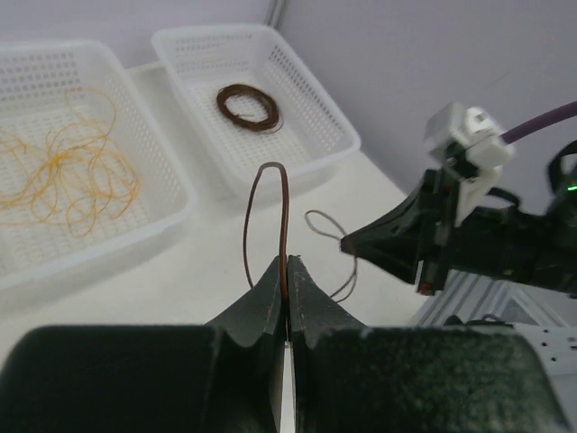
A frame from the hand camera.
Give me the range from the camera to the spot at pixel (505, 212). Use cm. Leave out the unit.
26.5
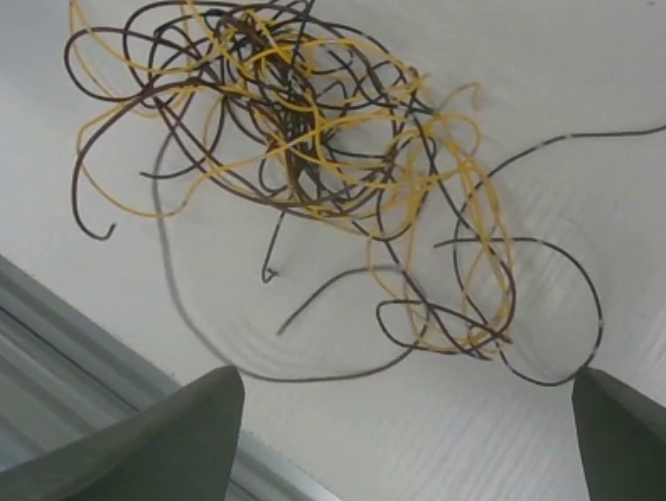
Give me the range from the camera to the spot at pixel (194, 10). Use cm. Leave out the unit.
34.3
